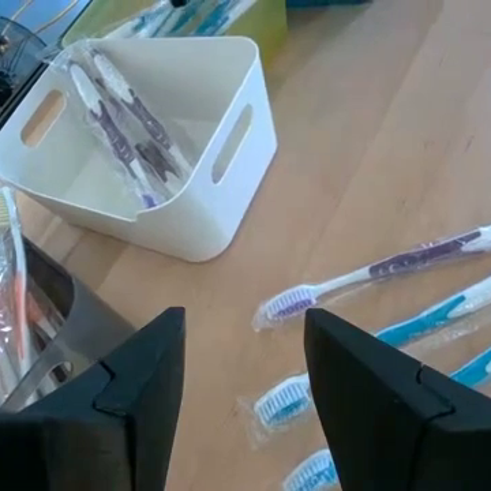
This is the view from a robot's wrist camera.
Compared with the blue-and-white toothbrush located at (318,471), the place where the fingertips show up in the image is higher.
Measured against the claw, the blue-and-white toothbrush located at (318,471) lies right.
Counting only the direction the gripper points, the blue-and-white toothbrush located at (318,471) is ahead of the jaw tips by 74 mm.
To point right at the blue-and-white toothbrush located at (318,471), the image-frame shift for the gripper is down.
